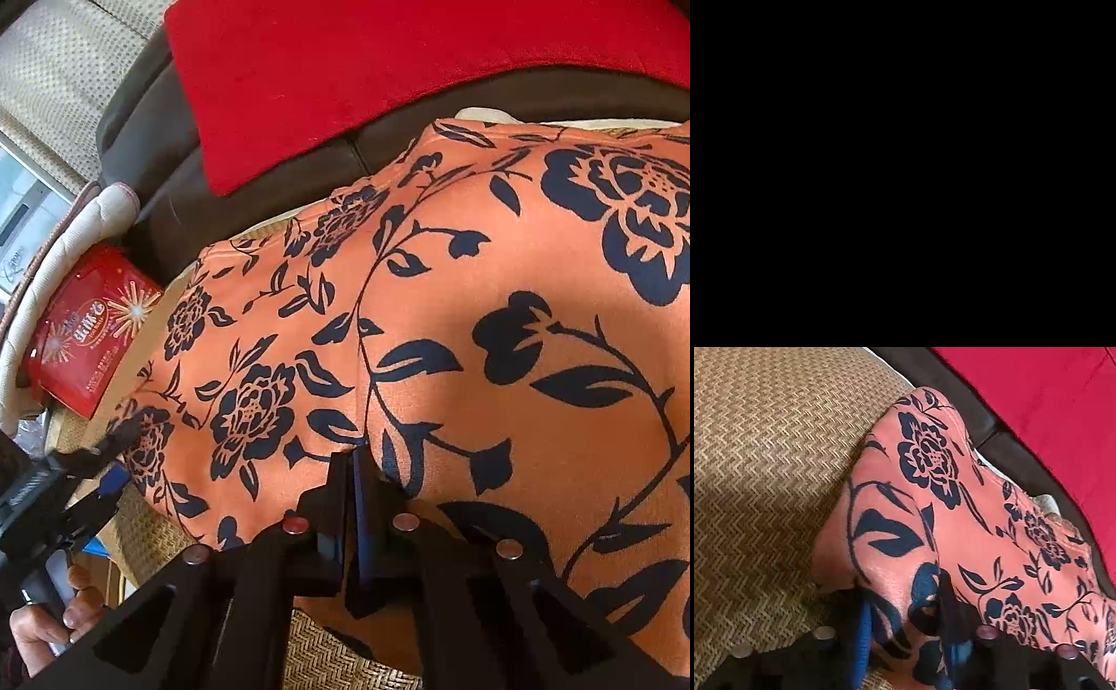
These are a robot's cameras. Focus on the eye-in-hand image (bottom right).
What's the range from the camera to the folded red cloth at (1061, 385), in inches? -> 15.4 inches.
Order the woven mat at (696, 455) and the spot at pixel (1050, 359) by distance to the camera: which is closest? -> The woven mat at (696, 455).
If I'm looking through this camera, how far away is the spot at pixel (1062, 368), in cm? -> 38.0 centimetres.
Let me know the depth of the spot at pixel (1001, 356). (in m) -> 0.367 metres.
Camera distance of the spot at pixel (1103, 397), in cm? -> 40.0 centimetres.
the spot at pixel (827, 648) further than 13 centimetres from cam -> No.
